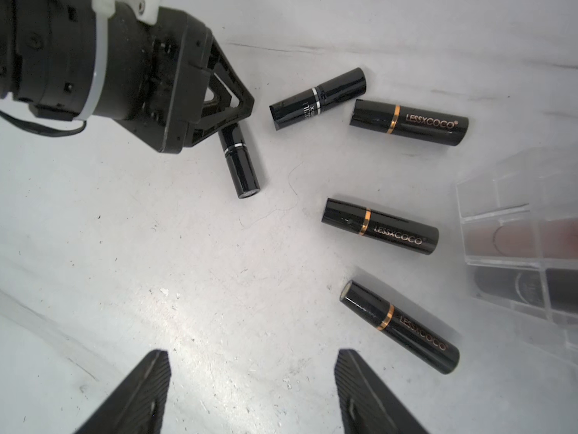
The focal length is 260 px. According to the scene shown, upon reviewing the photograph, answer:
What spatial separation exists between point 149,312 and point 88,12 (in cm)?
20.8

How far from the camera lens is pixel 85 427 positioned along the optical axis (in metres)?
0.055

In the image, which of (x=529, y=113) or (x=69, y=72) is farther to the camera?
(x=529, y=113)

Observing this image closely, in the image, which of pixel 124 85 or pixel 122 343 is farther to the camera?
pixel 122 343

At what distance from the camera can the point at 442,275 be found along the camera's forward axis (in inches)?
8.32

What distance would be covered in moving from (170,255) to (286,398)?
0.148 metres

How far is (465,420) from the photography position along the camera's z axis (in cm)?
20.1

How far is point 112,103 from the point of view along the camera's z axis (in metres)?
0.126

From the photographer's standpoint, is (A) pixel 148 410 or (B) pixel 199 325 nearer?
(A) pixel 148 410

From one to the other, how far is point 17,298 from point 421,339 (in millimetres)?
372

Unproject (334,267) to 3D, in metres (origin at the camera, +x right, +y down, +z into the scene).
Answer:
(0.035, 0.038, 0.215)

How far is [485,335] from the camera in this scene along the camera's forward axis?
0.206 metres

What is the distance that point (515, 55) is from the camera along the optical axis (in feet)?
0.748

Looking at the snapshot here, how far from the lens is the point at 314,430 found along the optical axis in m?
0.204

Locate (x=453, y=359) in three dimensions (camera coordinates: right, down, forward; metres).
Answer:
(0.107, 0.088, 0.190)

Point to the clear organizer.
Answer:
[540, 209]

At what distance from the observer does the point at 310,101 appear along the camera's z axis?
0.698 ft

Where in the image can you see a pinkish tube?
(528, 238)

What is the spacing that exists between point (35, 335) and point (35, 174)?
158 millimetres
